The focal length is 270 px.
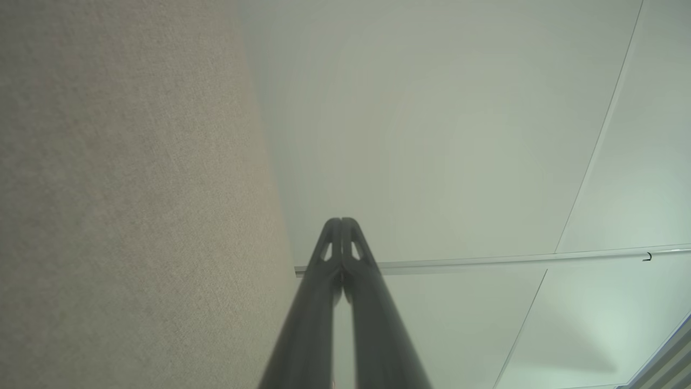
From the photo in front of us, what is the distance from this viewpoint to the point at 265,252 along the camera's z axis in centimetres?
37.3

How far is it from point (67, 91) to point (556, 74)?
2.323ft

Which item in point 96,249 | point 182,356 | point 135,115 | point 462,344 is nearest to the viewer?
point 96,249

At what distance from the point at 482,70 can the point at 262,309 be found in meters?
0.58

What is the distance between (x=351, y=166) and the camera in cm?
65.9

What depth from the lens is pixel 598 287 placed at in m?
0.73

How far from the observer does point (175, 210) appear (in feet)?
0.65

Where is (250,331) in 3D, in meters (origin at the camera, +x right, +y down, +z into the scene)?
(-0.109, 0.167, 0.311)

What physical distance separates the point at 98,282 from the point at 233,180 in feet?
0.53

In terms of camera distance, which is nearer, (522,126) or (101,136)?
(101,136)

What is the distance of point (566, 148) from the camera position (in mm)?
578

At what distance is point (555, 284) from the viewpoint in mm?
753

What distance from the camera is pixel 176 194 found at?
0.20 m

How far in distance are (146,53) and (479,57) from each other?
55.4cm

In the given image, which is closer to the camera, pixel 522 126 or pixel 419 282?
pixel 522 126

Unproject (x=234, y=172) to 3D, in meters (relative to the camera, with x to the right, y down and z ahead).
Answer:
(-0.119, -0.018, 0.292)

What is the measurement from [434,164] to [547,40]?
318 mm

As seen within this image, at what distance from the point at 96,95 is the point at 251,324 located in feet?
0.92

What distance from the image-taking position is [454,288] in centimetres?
79.9

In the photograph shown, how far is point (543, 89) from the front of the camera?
20.75 inches

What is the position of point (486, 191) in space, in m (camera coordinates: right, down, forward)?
(0.347, 0.005, 0.643)

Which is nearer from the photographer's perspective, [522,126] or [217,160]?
[217,160]

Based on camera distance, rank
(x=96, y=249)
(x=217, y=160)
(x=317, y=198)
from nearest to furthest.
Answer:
(x=96, y=249) < (x=217, y=160) < (x=317, y=198)
